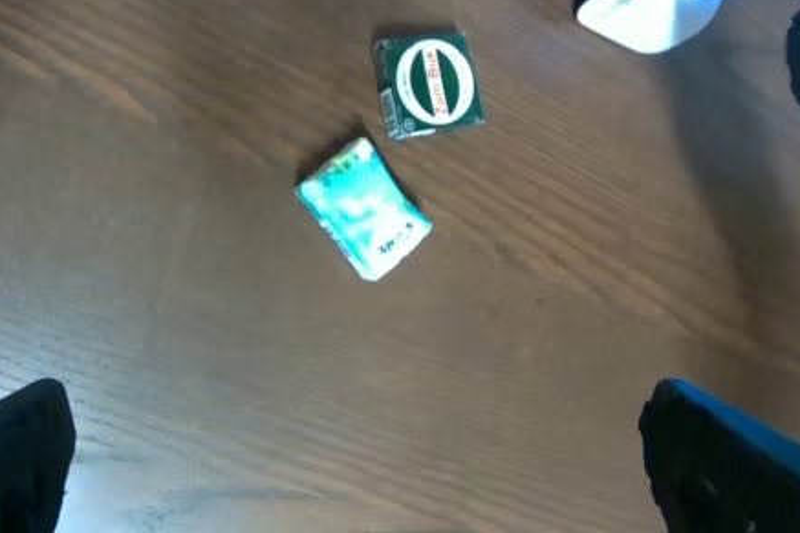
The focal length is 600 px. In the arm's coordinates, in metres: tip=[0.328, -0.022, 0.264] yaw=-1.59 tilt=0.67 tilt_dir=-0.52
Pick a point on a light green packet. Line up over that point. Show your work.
Light green packet: pixel (365, 207)
Spot straight below the gripper: (182, 310)
Gap right in the picture: about 0.101 m
Gap up in the picture: about 0.063 m
Picture right, in the arm's axes = (cos(yaw), sin(yaw)) = (cos(-1.59), sin(-1.59)) = (-0.019, -1.000)
Picture up, in the arm's axes = (-sin(yaw), cos(yaw)) = (1.000, -0.019)
Move = gap right * picture right + gap up * picture up = 0.101 * (-0.019, -1.000) + 0.063 * (1.000, -0.019) = (0.061, -0.102) m
Goal = tip + move = (0.328, -0.022) + (0.061, -0.102) = (0.389, -0.124) m
Distance to move = sqrt(0.061^2 + (-0.102)^2) = 0.119 m
Lined up already (within 0.02 m)? 0.119 >= 0.02, so no
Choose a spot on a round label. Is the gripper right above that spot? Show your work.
Round label: pixel (425, 87)
Spot straight below the gripper: (182, 310)
Gap right in the picture: about 0.144 m
Gap up in the picture: about 0.146 m
Picture right, in the arm's axes = (cos(yaw), sin(yaw)) = (cos(-1.59), sin(-1.59)) = (-0.019, -1.000)
Picture up, in the arm's axes = (-sin(yaw), cos(yaw)) = (1.000, -0.019)
Move = gap right * picture right + gap up * picture up = 0.144 * (-0.019, -1.000) + 0.146 * (1.000, -0.019) = (0.143, -0.147) m
Goal = tip + move = (0.328, -0.022) + (0.143, -0.147) = (0.471, -0.169) m
Distance to move = sqrt(0.143^2 + (-0.147)^2) = 0.205 m
Lined up (within 0.02 m)? 0.205 >= 0.02, so no
